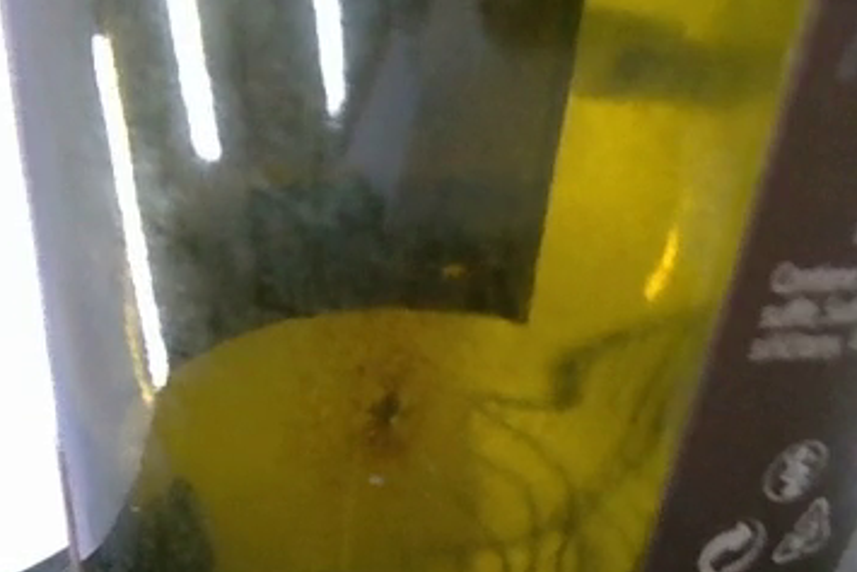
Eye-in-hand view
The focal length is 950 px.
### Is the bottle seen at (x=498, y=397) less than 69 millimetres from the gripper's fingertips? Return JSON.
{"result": false}

